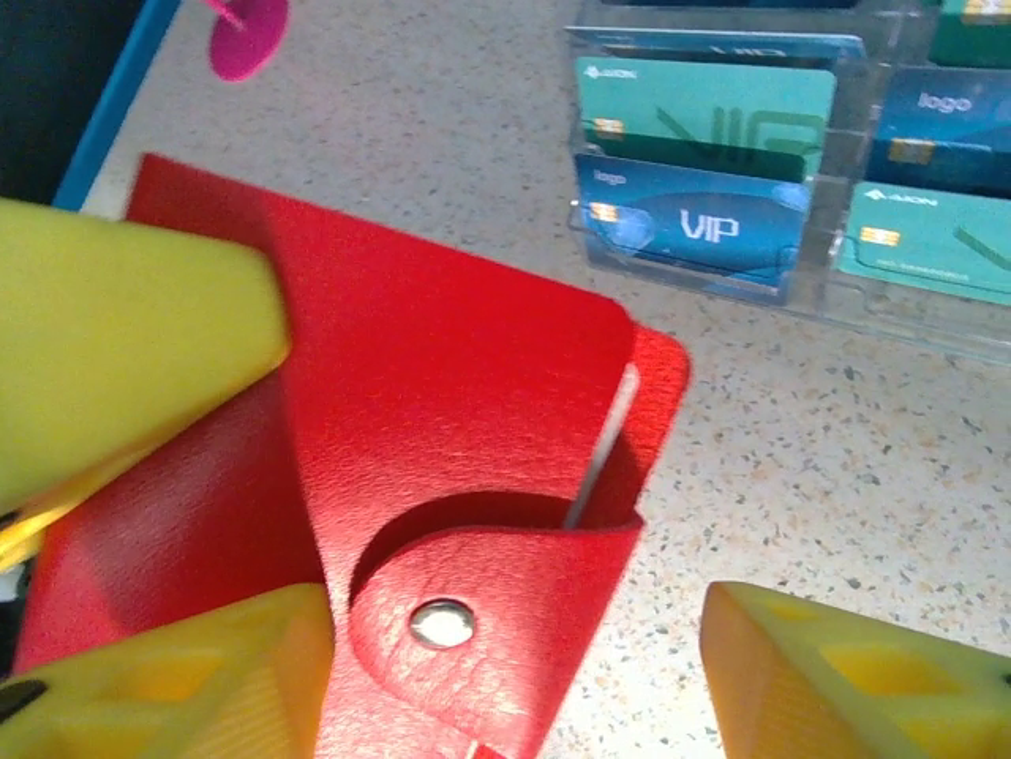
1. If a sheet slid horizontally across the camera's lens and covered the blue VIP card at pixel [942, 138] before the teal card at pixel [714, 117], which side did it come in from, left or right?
right
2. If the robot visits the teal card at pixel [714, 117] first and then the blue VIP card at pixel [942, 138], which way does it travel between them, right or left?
right
